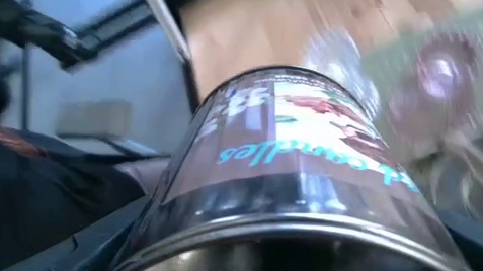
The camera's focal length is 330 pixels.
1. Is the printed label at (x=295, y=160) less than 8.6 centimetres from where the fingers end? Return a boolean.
True
